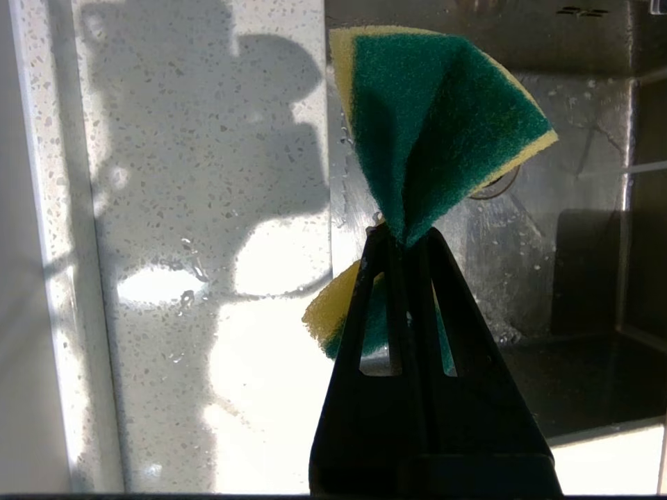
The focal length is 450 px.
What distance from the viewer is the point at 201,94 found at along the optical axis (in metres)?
0.300

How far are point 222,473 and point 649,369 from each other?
0.501m

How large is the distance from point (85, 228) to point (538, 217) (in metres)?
0.520

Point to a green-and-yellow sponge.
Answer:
(433, 132)

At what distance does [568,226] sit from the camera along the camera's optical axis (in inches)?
23.39

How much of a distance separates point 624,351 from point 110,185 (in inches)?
24.46

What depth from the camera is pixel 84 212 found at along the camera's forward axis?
284 millimetres

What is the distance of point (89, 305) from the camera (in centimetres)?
28.0

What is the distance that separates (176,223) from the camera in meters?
0.305

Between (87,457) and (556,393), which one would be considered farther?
(556,393)

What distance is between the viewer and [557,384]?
50.1 centimetres

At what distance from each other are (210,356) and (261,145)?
0.492ft

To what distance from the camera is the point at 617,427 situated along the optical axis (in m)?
0.406

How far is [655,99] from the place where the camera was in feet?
1.794

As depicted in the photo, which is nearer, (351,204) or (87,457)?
(87,457)

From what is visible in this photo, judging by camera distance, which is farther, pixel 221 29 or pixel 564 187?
pixel 564 187

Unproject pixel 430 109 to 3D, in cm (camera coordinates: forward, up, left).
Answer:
(11.4, 3.6, -2.5)

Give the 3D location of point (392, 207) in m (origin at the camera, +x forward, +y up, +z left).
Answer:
(0.115, 0.011, -0.015)
